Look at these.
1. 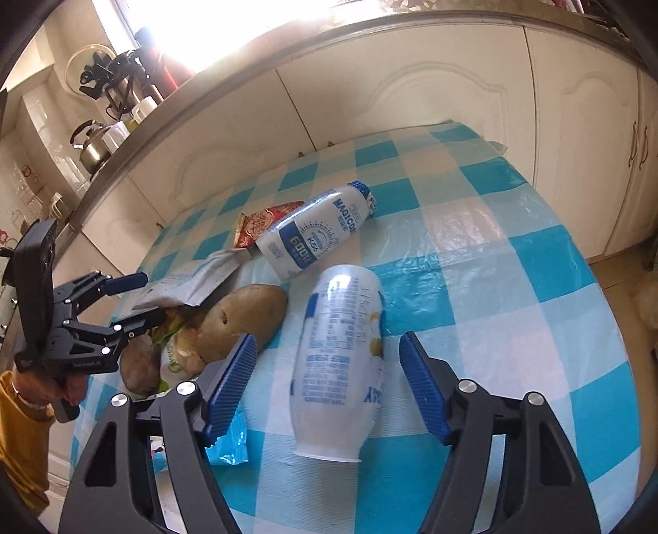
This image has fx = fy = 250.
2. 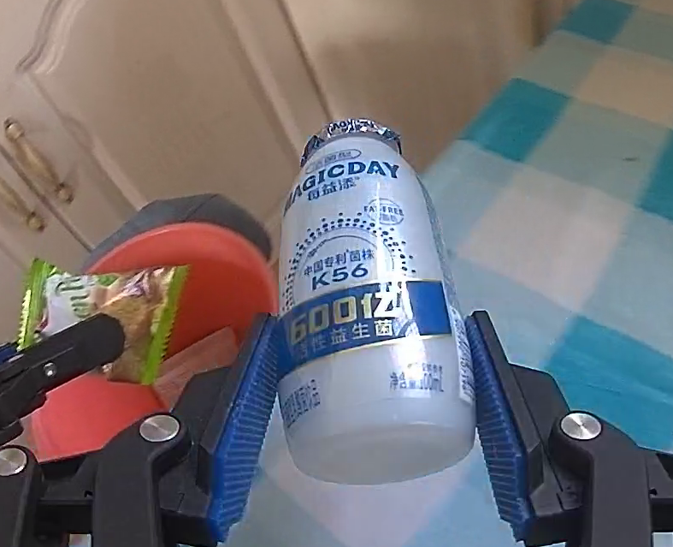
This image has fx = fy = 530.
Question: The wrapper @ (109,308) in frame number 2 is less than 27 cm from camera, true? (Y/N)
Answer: Y

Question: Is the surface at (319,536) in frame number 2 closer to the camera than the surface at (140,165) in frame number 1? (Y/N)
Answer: Y

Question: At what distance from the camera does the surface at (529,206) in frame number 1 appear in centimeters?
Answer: 15.4

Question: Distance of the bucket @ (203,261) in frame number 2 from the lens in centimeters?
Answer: 40.6

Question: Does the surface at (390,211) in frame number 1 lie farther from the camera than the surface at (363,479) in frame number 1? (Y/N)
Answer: Y

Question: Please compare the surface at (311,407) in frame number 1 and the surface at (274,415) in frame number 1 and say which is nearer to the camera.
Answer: surface at (311,407) in frame number 1

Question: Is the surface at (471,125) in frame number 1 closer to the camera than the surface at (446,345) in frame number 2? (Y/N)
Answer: N

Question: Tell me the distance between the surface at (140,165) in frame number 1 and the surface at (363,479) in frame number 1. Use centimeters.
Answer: 60.5

